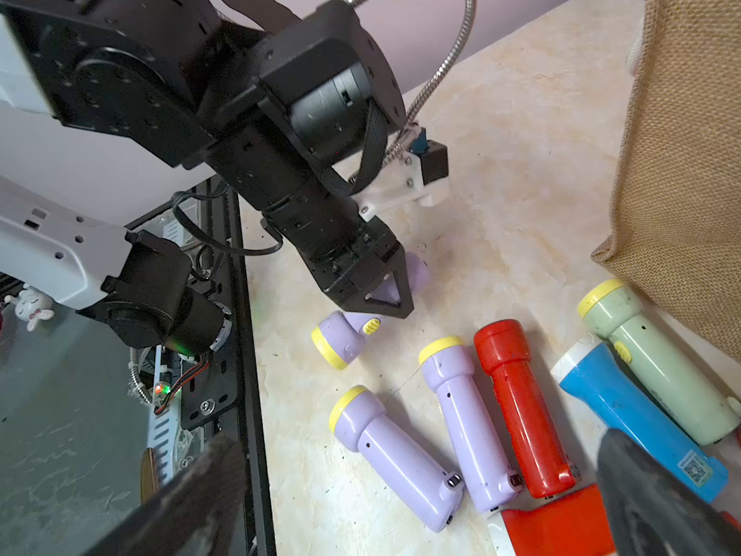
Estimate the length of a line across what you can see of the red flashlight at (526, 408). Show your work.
Physical size ≈ 3.4 cm
Edges: (503, 417), (545, 401)
Size in the image = √((545 − 503)² + (417 − 401)²) = 45 px
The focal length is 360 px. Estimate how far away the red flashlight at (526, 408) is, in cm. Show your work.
Depth = focal length × physical size ÷ size in the image = 360 × 3.4 ÷ 45 = 27.2 cm
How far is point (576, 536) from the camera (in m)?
0.235
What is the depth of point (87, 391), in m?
0.463
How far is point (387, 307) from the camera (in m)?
0.315
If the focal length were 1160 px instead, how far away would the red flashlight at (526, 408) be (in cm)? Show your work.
Depth = focal length × physical size ÷ size in the image = 1160 × 3.4 ÷ 45 = 87.6 cm
